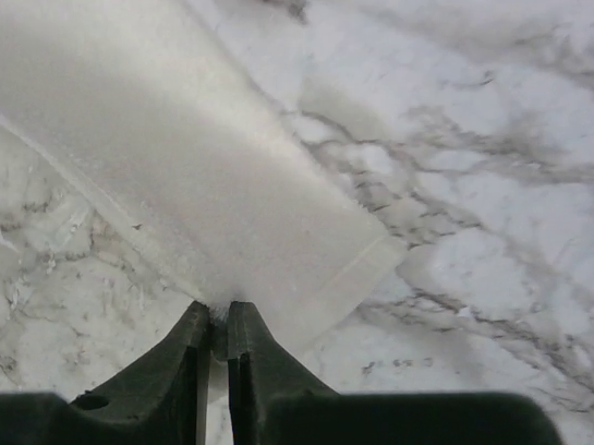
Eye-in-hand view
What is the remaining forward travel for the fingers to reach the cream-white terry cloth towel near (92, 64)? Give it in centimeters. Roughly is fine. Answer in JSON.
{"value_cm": 14}
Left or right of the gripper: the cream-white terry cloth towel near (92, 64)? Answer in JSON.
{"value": "left"}
